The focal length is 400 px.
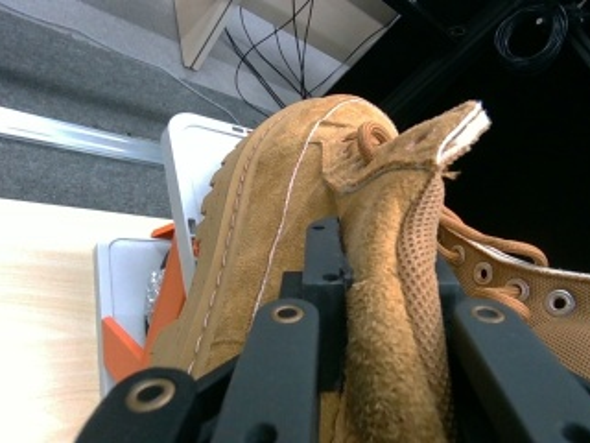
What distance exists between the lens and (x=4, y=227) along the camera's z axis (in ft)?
1.111

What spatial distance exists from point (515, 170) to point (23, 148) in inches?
50.22

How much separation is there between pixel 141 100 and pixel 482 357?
1.488 metres

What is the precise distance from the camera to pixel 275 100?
6.105 feet

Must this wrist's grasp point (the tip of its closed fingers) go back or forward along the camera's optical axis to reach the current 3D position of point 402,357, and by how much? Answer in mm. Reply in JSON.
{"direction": "back", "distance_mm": 43}

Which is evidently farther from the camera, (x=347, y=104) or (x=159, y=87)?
(x=159, y=87)

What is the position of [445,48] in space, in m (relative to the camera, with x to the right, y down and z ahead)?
(0.438, -0.502, 1.125)

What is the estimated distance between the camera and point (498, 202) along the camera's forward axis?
1.058m

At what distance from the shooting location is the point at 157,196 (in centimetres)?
122.9

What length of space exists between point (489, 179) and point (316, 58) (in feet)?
3.001

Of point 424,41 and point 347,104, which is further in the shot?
point 424,41

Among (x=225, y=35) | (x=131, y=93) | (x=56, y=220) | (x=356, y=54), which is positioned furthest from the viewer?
(x=225, y=35)

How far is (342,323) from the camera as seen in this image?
8.0 cm

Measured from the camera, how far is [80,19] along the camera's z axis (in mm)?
1407

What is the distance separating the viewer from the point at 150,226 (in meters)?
0.409

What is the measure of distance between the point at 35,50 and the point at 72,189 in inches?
18.92

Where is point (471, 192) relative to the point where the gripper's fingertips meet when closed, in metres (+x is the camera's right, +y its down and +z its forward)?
(0.489, -0.090, 1.001)

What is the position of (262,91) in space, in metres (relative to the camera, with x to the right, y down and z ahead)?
(-0.142, -0.593, 1.843)

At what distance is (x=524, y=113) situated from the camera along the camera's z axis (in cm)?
99.8

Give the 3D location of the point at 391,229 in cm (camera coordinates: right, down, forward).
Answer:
(2.1, 0.2, 8.4)

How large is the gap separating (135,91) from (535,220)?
129.7cm

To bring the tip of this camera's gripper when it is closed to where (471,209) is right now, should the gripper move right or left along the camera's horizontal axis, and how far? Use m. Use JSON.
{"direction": "right", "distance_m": 0.490}

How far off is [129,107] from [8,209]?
108.8 cm

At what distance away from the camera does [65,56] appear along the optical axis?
129.0cm

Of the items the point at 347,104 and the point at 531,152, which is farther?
the point at 531,152

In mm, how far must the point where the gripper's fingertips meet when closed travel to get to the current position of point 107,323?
274

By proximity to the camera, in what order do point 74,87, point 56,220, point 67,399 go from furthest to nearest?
point 74,87
point 56,220
point 67,399
